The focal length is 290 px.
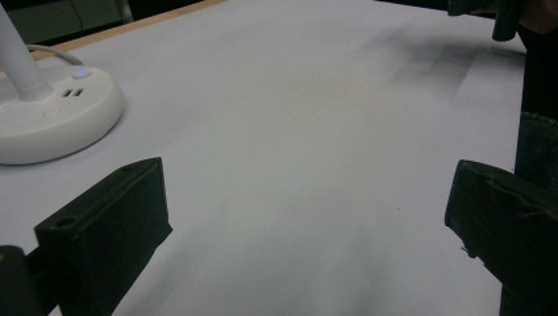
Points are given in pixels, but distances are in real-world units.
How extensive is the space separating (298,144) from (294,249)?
97 millimetres

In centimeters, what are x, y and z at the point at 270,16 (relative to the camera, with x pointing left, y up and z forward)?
(1.5, 24.5, 49.2)

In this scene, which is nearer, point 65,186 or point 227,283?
point 227,283

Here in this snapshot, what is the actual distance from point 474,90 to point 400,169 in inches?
6.61

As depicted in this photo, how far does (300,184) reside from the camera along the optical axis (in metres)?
0.205

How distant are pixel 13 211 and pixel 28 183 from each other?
0.025 m

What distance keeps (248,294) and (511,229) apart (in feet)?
0.395

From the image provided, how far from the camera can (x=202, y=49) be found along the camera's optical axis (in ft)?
1.261

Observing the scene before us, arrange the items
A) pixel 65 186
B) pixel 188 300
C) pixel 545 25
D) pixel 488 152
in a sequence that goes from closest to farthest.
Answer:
pixel 188 300 < pixel 65 186 < pixel 488 152 < pixel 545 25

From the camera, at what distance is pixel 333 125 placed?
0.845ft

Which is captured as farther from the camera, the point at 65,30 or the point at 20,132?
the point at 65,30

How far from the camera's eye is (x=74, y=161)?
22.0 centimetres

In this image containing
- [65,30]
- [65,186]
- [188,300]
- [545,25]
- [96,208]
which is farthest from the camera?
[65,30]

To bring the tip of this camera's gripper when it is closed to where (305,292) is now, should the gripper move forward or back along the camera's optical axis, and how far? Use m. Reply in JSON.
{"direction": "forward", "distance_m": 0.036}

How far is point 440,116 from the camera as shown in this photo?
26.8 centimetres

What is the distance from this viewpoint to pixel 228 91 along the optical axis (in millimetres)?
301

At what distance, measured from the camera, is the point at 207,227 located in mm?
178

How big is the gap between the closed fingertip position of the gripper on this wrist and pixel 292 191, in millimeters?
88

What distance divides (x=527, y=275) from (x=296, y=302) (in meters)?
0.105

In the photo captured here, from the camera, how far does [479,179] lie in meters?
0.076

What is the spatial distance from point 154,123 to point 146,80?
0.284ft

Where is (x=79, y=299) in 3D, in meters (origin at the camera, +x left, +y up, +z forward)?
(0.043, -0.030, 0.060)

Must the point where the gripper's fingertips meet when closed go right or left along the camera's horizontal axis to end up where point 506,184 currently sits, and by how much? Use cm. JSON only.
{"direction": "right", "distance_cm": 4.7}

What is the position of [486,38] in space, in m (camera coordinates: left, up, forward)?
(-0.303, 0.175, 0.414)

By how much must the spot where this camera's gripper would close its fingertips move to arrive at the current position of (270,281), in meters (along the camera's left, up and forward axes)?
(0.014, -0.059, 0.040)

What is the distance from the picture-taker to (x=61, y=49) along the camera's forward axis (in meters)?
0.379
